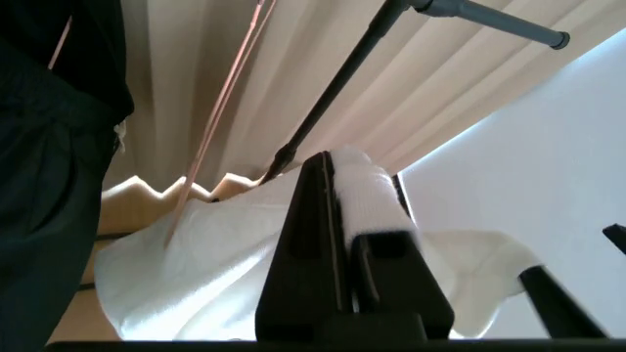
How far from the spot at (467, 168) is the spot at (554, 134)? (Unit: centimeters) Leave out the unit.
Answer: 34.1
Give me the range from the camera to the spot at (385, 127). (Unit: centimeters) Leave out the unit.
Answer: 122.3
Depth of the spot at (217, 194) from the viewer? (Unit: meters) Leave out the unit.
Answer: 1.415
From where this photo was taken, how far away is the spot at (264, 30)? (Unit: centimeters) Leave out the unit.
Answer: 72.8
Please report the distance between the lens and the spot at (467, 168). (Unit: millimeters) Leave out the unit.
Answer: 1328
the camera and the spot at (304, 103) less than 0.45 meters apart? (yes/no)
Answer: no
